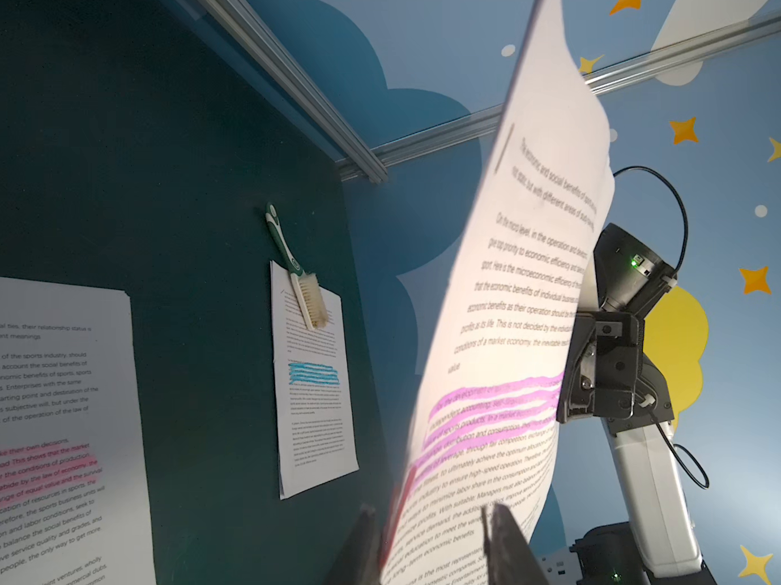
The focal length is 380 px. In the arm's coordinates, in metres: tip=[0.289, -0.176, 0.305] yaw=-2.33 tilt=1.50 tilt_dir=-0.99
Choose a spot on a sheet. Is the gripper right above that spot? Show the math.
Sheet: pixel (25, 521)
Going straight down, the gripper lands at: (405, 519)
Gap right in the image ≈ 0.067 m, ignoring height (the point only appears left of the landing spot because of the viewpoint)
Gap up in the image ≈ 0.056 m
Image right, in the arm's axes = (cos(yaw), sin(yaw)) = (cos(-2.33), sin(-2.33)) = (-0.688, -0.725)
Image up, in the arm's axes = (-sin(yaw), cos(yaw)) = (0.725, -0.688)
Move = gap right · image right + gap up · image up = 0.067 · (-0.688, -0.725) + 0.056 · (0.725, -0.688) = (-0.005, -0.087) m
Target = tip + move = (0.289, -0.176) + (-0.005, -0.087) = (0.284, -0.263) m
Length of the move = √((-0.005)² + (-0.087)²) = 0.087 m
Lined up (within 0.02 m)? 0.087 ≥ 0.02, so no
